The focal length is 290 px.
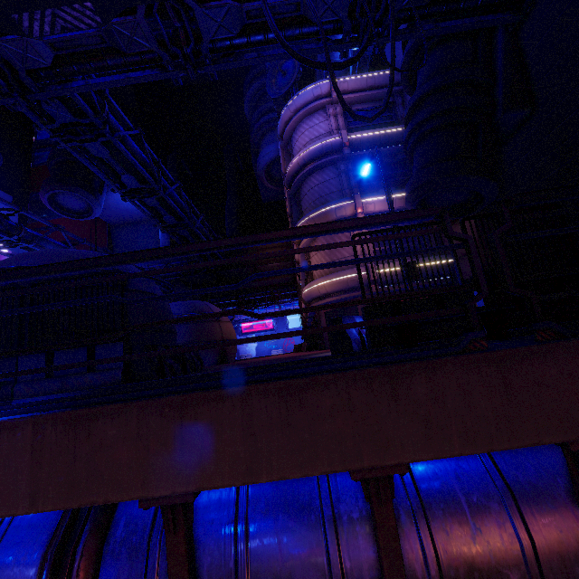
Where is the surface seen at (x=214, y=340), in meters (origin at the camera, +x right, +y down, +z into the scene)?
(-5.38, 3.69, 20.88)

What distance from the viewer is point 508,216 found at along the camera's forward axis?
2.51 m

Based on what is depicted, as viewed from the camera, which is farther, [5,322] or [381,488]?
[5,322]

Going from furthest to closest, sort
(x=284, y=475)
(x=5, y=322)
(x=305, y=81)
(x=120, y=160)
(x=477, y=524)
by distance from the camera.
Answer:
(x=305, y=81) → (x=120, y=160) → (x=5, y=322) → (x=477, y=524) → (x=284, y=475)

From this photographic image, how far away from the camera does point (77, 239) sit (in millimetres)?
21203

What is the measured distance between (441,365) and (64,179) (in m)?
40.8

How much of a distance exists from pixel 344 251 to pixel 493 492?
56.4ft

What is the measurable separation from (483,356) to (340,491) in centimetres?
161

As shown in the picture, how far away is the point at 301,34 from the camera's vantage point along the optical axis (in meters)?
8.15

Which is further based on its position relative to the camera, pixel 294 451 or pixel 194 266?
pixel 194 266

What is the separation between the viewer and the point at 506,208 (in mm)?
2527

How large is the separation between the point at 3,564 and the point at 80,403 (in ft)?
4.84

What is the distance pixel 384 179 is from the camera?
8375 mm

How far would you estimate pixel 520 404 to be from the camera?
205 centimetres

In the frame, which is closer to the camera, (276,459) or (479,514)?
(276,459)

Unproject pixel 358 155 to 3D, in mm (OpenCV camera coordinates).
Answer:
(4639, -9006, 19406)

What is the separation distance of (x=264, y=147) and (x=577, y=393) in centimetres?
3394

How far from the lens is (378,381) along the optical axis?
2123mm

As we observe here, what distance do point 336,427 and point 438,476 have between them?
1.17 metres

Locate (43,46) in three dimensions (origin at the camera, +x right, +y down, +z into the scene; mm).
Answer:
(-6168, -6100, 7270)

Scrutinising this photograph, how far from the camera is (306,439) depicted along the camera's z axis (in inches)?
81.4

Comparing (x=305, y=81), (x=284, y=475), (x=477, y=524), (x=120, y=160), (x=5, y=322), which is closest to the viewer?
(x=284, y=475)

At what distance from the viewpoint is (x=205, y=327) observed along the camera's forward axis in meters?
20.8
